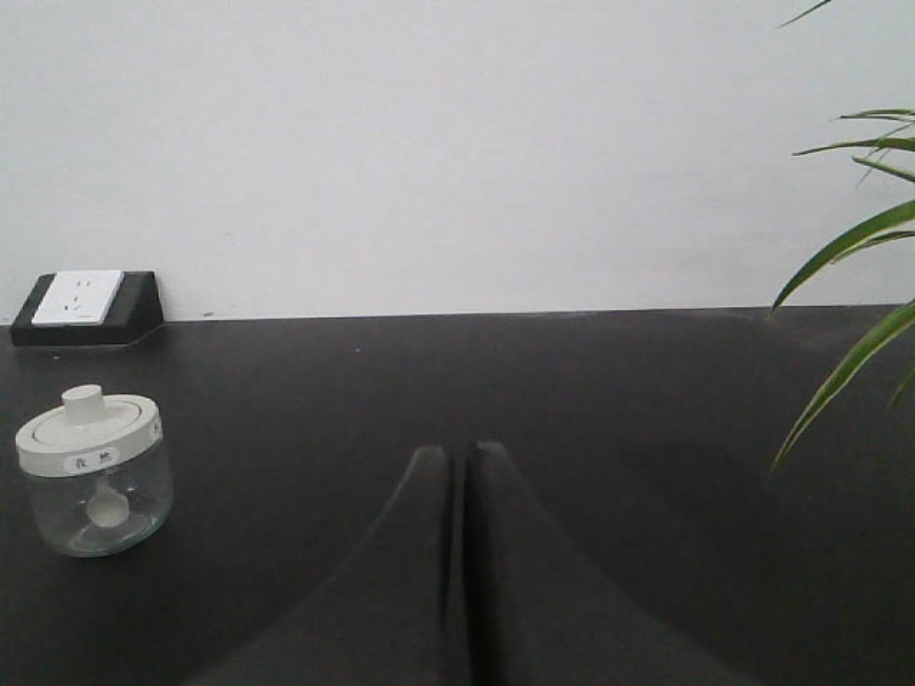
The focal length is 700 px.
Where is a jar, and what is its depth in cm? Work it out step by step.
Position in the image: (93, 460)
Opposite edges: (79, 386), (112, 551)
Apparent size = √((112 − 79)² + (551 − 386)²) = 168 px
Real size ≈ 10.5 cm
Depth = focal length × real size / apparent size = 700 × 10.5 / 168 = 43.8 cm
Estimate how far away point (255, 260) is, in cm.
88.8
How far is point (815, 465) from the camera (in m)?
0.519
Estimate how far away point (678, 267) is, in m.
0.868
